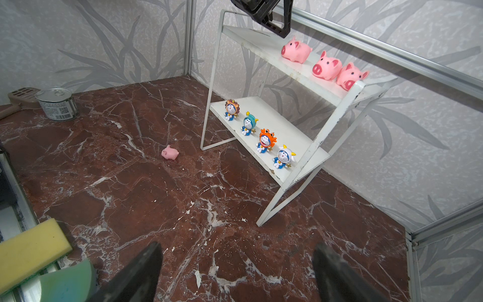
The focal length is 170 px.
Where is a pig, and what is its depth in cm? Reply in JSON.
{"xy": [351, 74], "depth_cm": 24.6}
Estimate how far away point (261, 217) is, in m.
0.412
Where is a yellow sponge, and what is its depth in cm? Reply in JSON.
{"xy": [39, 246], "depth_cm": 28.8}
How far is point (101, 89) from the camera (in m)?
0.658
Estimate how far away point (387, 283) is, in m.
0.425
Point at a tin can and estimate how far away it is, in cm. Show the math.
Location: (56, 100)
Endpoints: (51, 88), (63, 120)
Apparent size = sqrt((63 - 51)**2 + (120 - 88)**2) = 34 px
Real size ~ 9.4 cm
Distance = focal length * real size / apparent size = 170 * 9.4 / 34 = 47.0 cm
